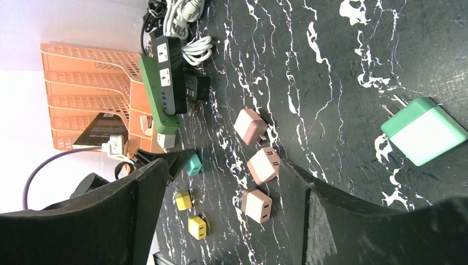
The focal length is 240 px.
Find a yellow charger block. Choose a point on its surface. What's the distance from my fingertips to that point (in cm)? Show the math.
Where the fingertips would meet: at (221, 163), depth ≈ 14.9 cm
Yellow charger block: at (197, 224), depth ≈ 55.7 cm
Forward = object depth − fingertip depth = 55.7 − 14.9 = 40.8 cm
Right of the fingertips ≈ -7.9 cm
Down from the fingertips ≈ 19.2 cm
Total distance = √(forward² + right² + down²) = √(40.8² + (-7.9)² + 19.2²) = 45.8 cm
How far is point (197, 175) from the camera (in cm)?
57.7
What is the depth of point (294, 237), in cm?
11.2
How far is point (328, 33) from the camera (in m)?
0.277
